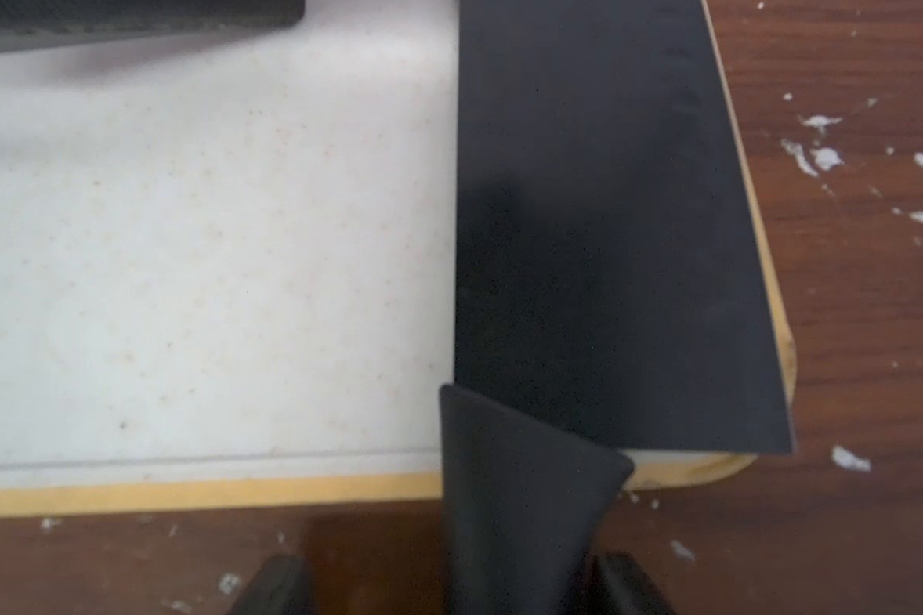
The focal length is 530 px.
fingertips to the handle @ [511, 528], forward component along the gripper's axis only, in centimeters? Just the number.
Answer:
0.5
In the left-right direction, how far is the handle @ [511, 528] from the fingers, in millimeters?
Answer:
right 16
